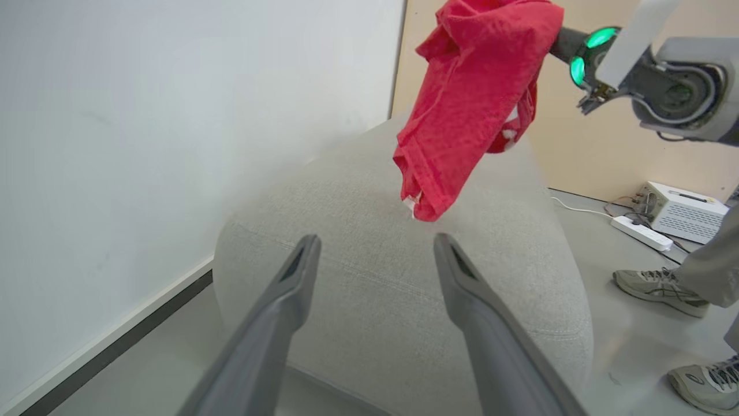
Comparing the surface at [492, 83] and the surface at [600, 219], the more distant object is the surface at [600, 219].
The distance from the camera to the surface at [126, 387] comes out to 483 mm.
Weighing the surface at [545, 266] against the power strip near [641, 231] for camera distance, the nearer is the surface at [545, 266].
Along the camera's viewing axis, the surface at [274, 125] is 772 mm out.
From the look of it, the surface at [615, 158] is 1327 mm from the camera.
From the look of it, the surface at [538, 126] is 1388 mm from the camera.
